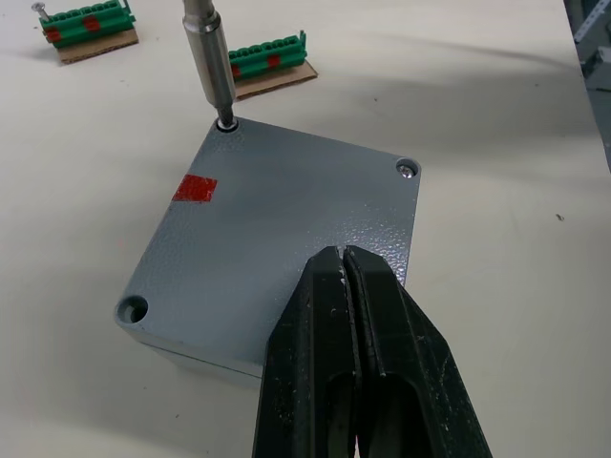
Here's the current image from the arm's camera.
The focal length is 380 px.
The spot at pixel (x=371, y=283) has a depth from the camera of 8.0 centimetres.
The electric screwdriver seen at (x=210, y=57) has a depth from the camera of 9.8 centimetres.
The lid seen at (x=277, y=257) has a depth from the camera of 10.0 centimetres.
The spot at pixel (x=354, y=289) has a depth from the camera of 8.3 centimetres.
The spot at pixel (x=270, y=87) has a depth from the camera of 21.1 centimetres.
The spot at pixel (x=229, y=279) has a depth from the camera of 9.6 centimetres.
